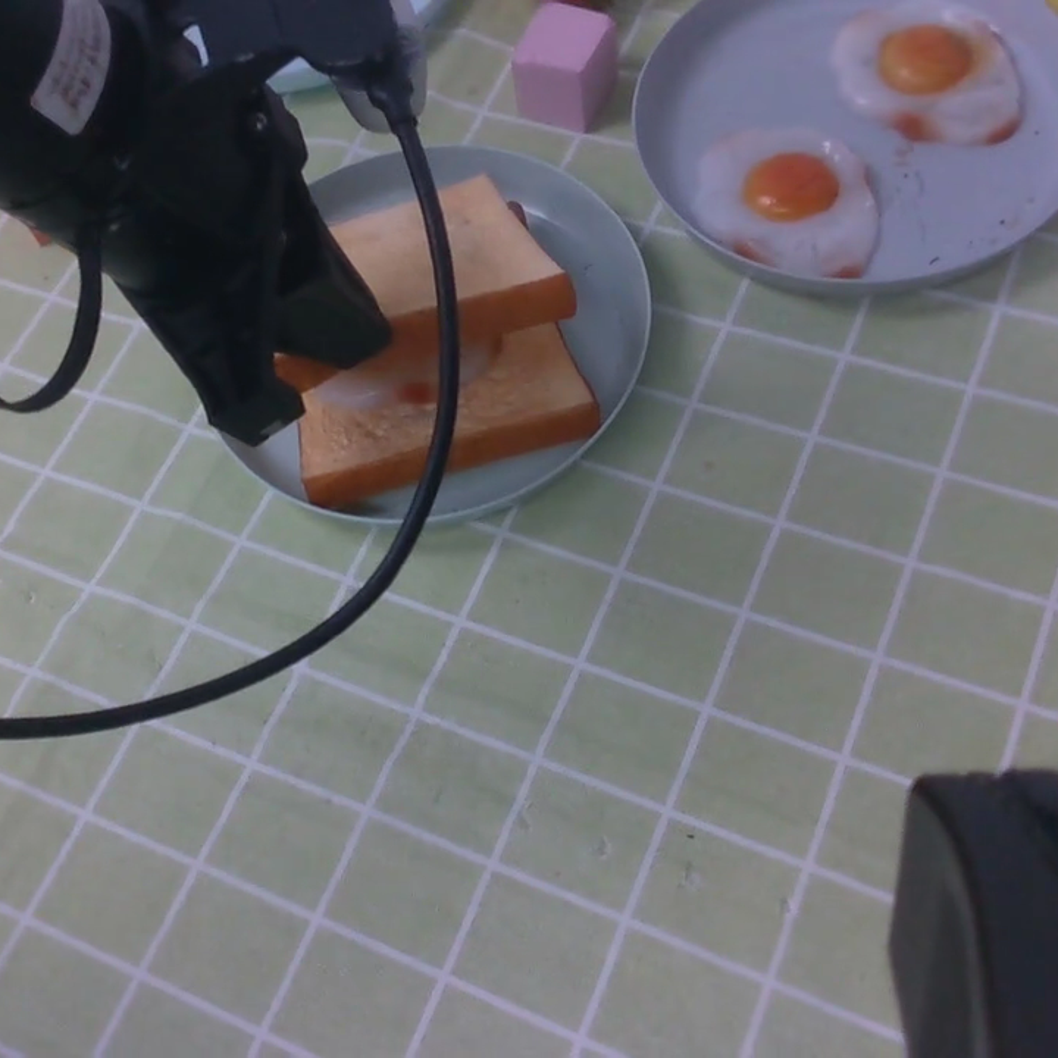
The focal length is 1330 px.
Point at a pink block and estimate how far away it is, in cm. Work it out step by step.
Location: (567, 46)
Edge pixels: (514, 53), (615, 78)
Apparent span = sqrt((615 - 514)^2 + (78 - 53)^2) = 104 px
Real span ≈ 4.7 cm
Distance from the camera = focal length * real span / apparent span = 1330 * 4.7 / 104 = 60.1 cm
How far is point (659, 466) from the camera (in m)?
0.511
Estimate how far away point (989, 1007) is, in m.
0.084
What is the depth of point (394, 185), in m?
0.588
